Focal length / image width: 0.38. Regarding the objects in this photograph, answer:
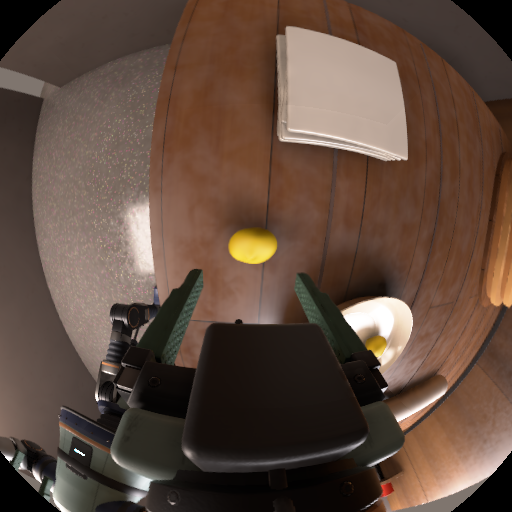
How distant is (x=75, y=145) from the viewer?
75.8 cm

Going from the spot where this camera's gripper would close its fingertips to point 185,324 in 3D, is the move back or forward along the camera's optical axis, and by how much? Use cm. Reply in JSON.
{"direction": "back", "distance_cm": 6.1}

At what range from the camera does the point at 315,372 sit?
3.3cm

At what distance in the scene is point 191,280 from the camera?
0.139m

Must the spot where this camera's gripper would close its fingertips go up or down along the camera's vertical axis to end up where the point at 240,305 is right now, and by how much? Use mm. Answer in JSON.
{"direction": "down", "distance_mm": 53}

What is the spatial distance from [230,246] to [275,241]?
53 mm

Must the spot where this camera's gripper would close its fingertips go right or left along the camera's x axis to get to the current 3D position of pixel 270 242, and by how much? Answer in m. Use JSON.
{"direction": "right", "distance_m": 0.022}

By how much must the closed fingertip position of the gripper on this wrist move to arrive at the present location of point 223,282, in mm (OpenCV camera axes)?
(-40, 17, 102)

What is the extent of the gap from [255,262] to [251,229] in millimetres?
42

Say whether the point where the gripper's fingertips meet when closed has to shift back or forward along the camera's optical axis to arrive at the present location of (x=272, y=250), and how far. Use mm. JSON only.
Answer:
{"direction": "forward", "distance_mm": 54}

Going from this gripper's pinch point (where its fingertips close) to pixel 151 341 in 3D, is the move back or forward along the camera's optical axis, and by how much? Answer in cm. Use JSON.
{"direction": "back", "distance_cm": 9.3}

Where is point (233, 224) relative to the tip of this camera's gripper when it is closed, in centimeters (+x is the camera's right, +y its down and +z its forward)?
(-2.3, -6.1, 7.7)

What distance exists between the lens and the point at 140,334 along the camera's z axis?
124.4 centimetres

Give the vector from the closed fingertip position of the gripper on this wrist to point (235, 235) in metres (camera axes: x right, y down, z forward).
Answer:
(-0.018, -0.044, 0.052)

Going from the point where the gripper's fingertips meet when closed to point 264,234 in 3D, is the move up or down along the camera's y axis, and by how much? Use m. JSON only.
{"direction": "up", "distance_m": 0.045}

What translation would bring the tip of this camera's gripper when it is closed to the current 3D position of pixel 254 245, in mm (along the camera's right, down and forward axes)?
(4, -32, 44)

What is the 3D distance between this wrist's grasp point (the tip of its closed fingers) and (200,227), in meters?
0.116

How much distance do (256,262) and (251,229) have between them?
42 millimetres

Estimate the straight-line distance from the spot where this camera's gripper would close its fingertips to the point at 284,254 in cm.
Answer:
10.6

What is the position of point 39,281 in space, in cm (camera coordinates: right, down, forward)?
(-199.3, 23.5, 96.2)
